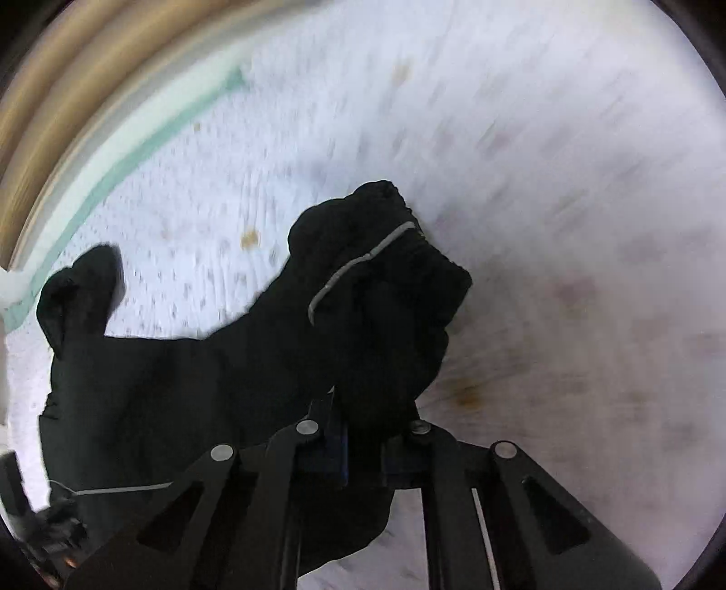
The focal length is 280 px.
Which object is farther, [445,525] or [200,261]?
[200,261]

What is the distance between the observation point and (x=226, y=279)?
0.30 metres

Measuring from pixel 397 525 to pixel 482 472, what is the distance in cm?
15.1

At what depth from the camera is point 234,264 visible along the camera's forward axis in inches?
11.82

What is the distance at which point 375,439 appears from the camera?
83 mm

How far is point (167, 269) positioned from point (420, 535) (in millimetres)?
450

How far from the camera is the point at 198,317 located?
0.943 feet

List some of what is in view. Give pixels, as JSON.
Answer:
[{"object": "bunched sleeve", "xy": [376, 290]}]

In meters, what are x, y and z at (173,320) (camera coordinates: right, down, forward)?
(-0.242, 0.024, 0.300)

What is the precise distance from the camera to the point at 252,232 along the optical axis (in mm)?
311

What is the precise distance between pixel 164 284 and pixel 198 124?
444 mm

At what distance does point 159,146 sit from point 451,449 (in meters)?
0.85

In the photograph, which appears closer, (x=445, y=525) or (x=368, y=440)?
(x=445, y=525)

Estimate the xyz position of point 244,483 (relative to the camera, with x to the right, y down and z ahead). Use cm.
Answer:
(-3.3, 5.2, 6.2)

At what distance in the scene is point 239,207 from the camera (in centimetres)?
34.6

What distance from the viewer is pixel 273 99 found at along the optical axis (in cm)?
41.9

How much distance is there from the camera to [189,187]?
16.78 inches

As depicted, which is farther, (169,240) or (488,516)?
(169,240)
